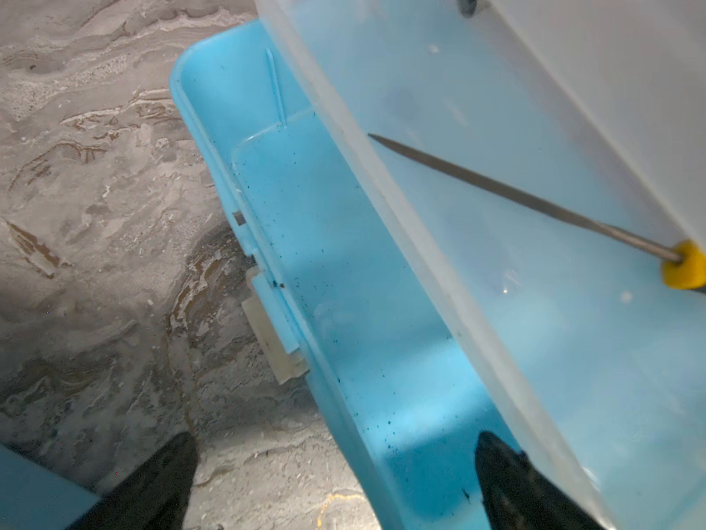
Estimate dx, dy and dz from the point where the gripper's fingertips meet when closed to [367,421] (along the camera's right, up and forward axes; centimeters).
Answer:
(1.2, -3.4, 7.1)

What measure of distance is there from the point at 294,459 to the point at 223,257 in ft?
0.393

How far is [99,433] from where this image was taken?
6.51 inches

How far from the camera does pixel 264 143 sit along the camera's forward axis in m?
0.200

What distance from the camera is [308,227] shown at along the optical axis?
0.192m

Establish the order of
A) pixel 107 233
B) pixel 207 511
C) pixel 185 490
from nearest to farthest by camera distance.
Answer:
pixel 185 490
pixel 207 511
pixel 107 233

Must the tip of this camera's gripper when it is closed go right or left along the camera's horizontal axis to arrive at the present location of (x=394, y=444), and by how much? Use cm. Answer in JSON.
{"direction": "right", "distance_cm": 2.7}

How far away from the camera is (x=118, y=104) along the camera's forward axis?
0.676 feet

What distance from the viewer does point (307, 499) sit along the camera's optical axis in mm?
166

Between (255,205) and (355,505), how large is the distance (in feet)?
0.573

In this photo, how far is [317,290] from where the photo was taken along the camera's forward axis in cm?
18.4

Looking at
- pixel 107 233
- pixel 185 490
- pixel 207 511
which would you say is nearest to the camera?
pixel 185 490

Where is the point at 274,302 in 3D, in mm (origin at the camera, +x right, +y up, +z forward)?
(-32, -14, 119)

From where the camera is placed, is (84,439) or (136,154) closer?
(84,439)

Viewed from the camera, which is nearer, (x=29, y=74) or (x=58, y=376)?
(x=58, y=376)

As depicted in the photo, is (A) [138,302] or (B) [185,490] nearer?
(B) [185,490]

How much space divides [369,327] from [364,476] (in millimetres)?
77

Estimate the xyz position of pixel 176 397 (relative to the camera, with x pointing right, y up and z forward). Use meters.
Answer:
(-0.103, -0.072, 0.172)

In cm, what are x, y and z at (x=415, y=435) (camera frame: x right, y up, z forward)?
(3.4, -8.7, 16.8)

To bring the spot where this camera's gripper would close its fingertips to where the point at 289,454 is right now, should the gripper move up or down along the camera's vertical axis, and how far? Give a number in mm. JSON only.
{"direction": "down", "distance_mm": 52}

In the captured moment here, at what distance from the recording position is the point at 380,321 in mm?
181

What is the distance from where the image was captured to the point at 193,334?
179 mm

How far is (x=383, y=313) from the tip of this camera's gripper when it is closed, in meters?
0.090

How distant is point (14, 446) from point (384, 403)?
20.9 cm

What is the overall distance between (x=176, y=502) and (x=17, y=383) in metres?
0.169

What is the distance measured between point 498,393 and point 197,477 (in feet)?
0.537

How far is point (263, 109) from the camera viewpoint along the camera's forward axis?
0.618ft
